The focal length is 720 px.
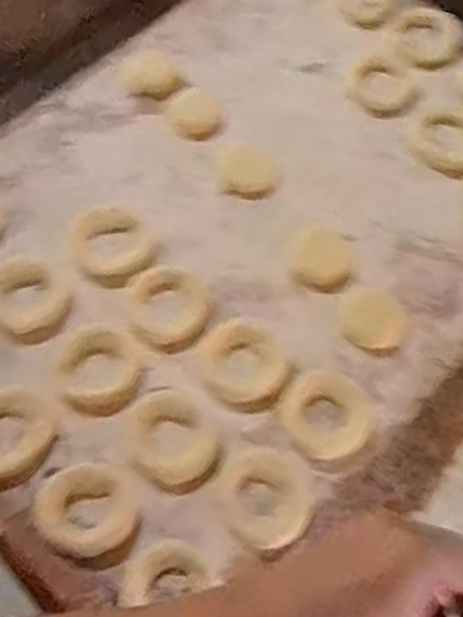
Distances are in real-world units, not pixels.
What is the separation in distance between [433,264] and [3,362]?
349 mm

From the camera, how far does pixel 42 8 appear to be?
6.710ft

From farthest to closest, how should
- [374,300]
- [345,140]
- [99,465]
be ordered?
[345,140] → [374,300] → [99,465]

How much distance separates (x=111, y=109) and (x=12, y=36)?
1.59 metres

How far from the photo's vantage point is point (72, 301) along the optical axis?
0.57 meters

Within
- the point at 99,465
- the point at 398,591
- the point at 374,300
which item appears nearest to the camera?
the point at 398,591

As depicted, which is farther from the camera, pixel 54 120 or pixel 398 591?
pixel 54 120

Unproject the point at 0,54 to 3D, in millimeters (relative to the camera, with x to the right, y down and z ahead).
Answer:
(-656, -728, 2033)

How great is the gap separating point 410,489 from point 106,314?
27.6 centimetres

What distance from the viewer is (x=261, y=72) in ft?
2.24

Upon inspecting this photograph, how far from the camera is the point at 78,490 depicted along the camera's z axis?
1.677 ft

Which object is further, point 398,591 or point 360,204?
point 360,204

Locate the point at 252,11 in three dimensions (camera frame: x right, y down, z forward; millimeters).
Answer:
(22, -301, 708)

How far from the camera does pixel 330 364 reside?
550 mm

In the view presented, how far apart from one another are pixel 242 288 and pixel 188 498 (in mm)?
170

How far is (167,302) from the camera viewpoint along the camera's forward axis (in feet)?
1.86

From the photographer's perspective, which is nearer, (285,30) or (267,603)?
(267,603)

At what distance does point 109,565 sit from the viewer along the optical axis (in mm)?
492

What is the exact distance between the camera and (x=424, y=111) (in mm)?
644

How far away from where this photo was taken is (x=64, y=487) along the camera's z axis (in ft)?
1.68

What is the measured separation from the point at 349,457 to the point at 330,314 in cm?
11.5

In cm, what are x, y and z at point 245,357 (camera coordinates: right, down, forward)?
(1.1, 3.6, 54.9)

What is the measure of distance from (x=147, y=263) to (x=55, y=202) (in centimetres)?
10.1
